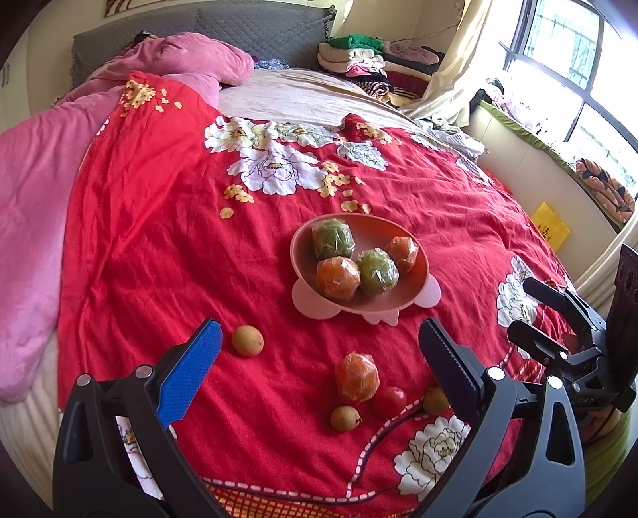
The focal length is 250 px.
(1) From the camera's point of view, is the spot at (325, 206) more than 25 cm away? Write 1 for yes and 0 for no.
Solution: 1
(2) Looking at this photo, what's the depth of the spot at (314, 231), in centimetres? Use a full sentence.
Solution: In camera coordinates, the spot at (314, 231) has a depth of 26.5 cm.
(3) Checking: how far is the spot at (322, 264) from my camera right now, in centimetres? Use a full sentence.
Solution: The spot at (322, 264) is at a depth of 23.4 cm.
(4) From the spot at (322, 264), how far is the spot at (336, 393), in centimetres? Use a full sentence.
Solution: From the spot at (322, 264) to the spot at (336, 393) it is 11.9 cm.
